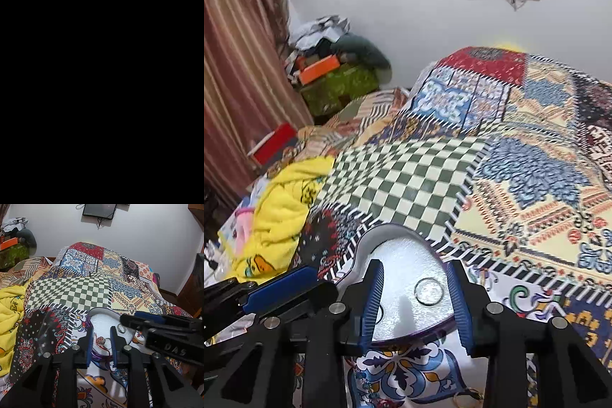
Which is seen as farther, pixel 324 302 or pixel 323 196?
pixel 323 196

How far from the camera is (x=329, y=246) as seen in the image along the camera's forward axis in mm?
235

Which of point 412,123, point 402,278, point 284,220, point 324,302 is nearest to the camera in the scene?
point 324,302

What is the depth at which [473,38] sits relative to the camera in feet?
3.265

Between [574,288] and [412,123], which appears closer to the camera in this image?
[574,288]

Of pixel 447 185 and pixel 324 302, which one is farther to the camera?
pixel 447 185

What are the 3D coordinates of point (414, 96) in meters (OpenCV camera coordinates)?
(0.016, -0.259, 0.483)

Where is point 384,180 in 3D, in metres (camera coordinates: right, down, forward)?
(-0.026, -0.026, 0.246)

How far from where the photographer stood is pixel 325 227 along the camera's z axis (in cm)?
24.7

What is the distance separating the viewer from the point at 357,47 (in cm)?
119.6

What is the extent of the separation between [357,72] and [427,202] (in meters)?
1.536

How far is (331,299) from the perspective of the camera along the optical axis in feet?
0.364

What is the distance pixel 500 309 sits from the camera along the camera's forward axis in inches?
2.87

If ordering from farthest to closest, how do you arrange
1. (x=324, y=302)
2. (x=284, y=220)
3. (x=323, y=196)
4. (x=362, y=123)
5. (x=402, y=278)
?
(x=362, y=123), (x=284, y=220), (x=323, y=196), (x=402, y=278), (x=324, y=302)

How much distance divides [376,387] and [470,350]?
0.377ft

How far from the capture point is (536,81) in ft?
1.421

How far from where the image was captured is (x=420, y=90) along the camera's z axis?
19.05 inches

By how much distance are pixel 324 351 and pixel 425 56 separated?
1.593 m

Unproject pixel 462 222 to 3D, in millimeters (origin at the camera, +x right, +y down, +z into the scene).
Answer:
(49, 17, 196)

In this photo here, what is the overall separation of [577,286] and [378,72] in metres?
1.825

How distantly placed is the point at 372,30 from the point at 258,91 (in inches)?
38.26

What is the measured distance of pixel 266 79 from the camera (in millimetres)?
1242
